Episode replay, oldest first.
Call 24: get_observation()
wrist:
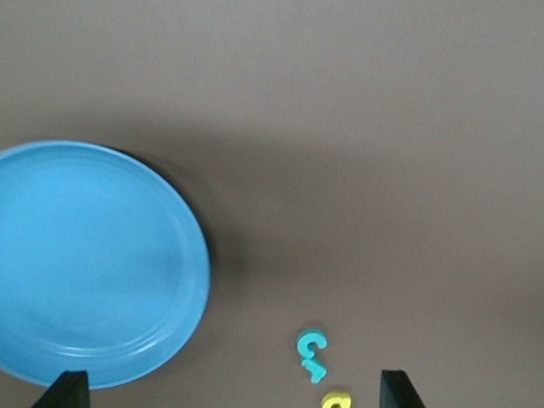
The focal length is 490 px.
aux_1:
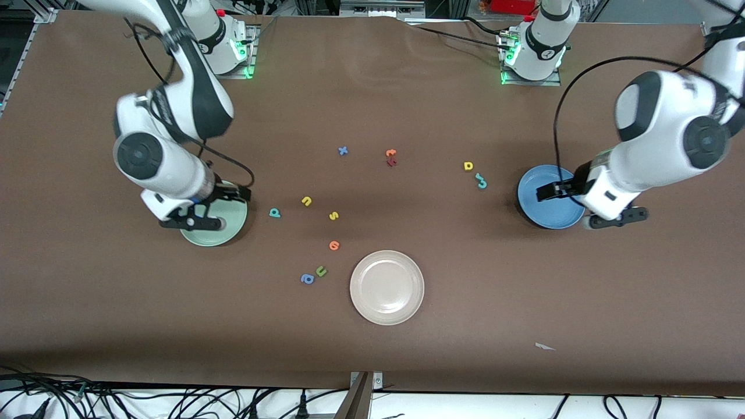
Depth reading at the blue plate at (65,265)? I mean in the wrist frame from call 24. 381 millimeters
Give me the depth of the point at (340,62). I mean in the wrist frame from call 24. 359 millimeters
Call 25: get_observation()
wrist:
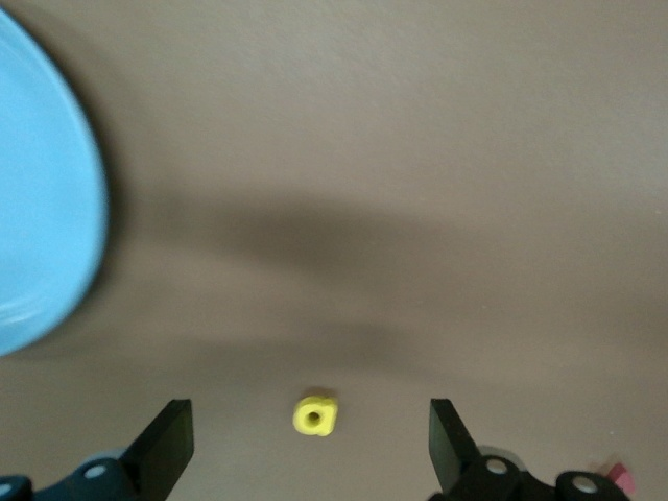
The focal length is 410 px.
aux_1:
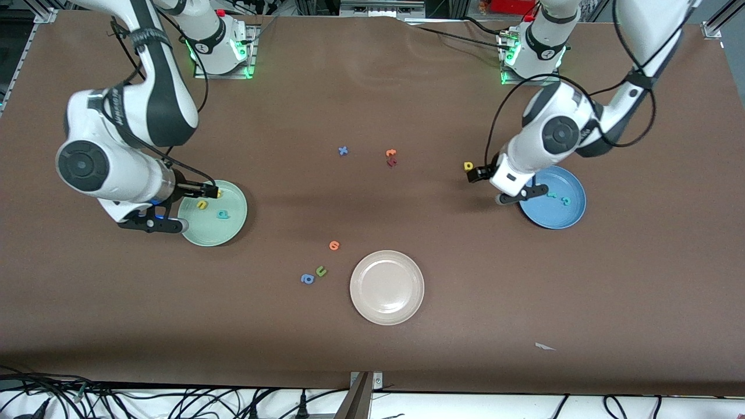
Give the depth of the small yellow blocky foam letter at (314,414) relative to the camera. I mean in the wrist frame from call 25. 267 millimeters
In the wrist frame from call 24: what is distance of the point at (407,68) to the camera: 364 millimeters
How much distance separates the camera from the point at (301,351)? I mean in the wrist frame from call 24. 421 millimeters
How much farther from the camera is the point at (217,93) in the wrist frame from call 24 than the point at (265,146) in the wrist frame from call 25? 142 millimeters
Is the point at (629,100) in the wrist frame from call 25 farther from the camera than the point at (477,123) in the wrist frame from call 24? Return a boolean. false
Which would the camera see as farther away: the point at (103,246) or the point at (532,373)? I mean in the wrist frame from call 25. the point at (532,373)
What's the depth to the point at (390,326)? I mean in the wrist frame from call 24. 428 millimeters
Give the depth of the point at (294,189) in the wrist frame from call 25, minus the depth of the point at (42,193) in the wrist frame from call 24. -139 millimeters
